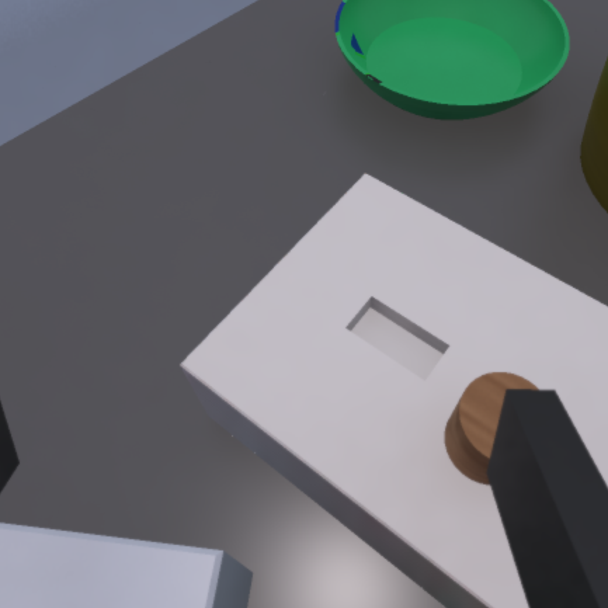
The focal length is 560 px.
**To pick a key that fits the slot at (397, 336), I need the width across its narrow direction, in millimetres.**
11 mm.

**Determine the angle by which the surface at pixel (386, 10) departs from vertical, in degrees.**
41°.

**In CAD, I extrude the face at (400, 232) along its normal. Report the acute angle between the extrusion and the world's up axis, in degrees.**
0°.

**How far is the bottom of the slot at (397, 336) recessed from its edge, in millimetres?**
6 mm.

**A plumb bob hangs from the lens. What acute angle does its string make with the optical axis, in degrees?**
30°.

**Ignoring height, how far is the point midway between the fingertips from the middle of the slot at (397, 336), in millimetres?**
42 mm.

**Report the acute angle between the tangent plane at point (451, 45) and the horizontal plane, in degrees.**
0°.

